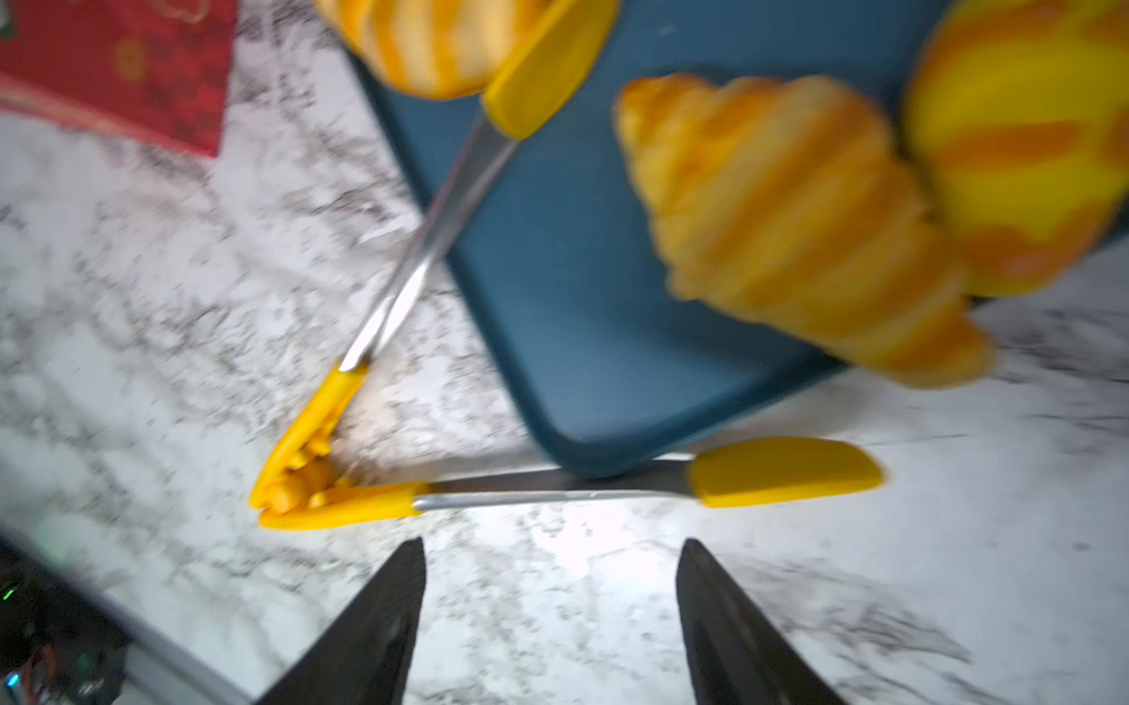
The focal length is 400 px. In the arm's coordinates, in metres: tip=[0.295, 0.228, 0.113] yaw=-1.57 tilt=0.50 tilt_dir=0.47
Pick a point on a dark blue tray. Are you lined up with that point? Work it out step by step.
Dark blue tray: pixel (629, 371)
Spot straight below the gripper: (603, 450)
Offset right in the image ~ 0.013 m
Offset up in the image ~ 0.036 m
Image right, in the arm's axes = (cos(yaw), sin(yaw)) = (cos(-1.57), sin(-1.57)) = (0.001, -1.000)
Image up, in the arm's axes = (-sin(yaw), cos(yaw)) = (1.000, 0.001)
Move = offset right * image right + offset up * image up = 0.013 * (0.001, -1.000) + 0.036 * (1.000, 0.001) = (0.036, -0.013) m
Goal = tip + move = (0.295, 0.228) + (0.036, -0.013) = (0.331, 0.215) m
Length of the move = sqrt(0.036**2 + (-0.013)**2) = 0.038 m
Lined up (within 0.02 m)? 0.038 >= 0.02, so no
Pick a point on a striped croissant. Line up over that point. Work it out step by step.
Striped croissant: pixel (794, 233)
Spot straight below the gripper: (603, 450)
Offset right in the image ~ 0.064 m
Offset up in the image ~ 0.081 m
Image right, in the arm's axes = (cos(yaw), sin(yaw)) = (cos(-1.57), sin(-1.57)) = (0.001, -1.000)
Image up, in the arm's axes = (-sin(yaw), cos(yaw)) = (1.000, 0.001)
Move = offset right * image right + offset up * image up = 0.064 * (0.001, -1.000) + 0.081 * (1.000, 0.001) = (0.081, -0.064) m
Goal = tip + move = (0.295, 0.228) + (0.081, -0.064) = (0.376, 0.164) m
Length of the move = sqrt(0.081**2 + (-0.064)**2) = 0.103 m
Lined up before moving (within 0.02 m)? 0.103 >= 0.02, so no
